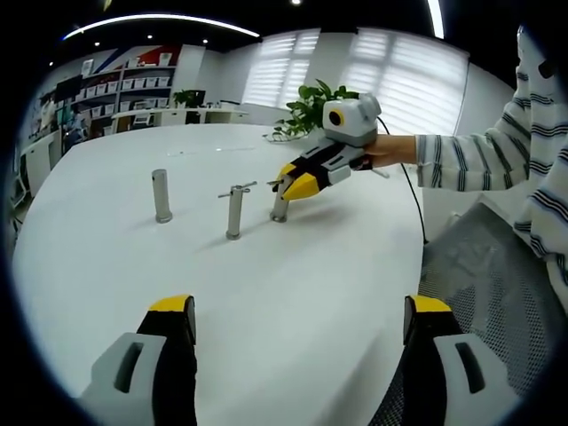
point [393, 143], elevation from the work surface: 16cm
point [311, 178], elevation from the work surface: 7cm
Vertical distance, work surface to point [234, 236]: 0cm
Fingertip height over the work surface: 4cm
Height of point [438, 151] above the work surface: 18cm
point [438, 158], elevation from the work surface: 17cm
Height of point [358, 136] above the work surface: 14cm
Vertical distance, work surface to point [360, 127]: 16cm
